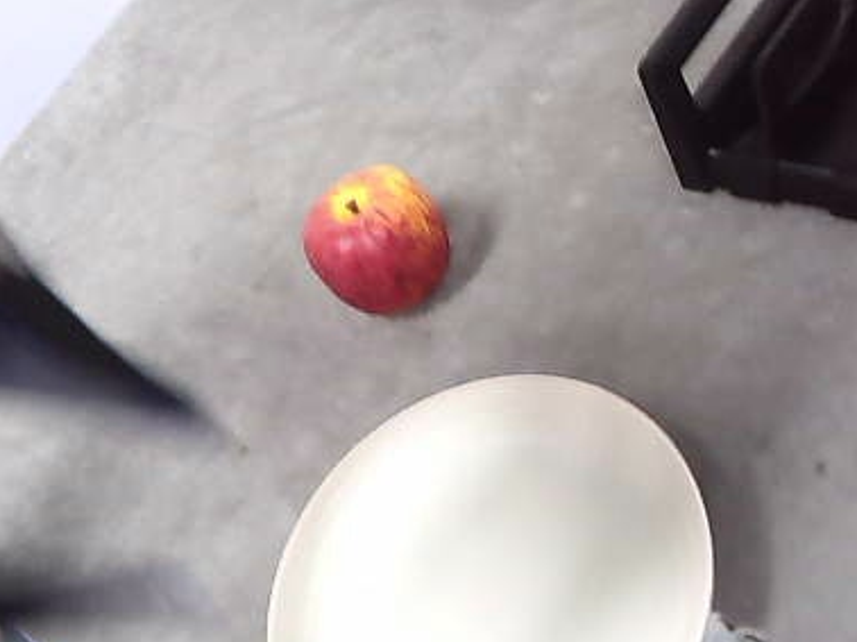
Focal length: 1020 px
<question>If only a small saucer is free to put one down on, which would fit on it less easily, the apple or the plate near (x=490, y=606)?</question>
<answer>the plate</answer>
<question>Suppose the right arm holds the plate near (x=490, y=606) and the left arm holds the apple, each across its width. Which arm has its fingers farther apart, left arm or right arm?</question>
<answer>right arm</answer>
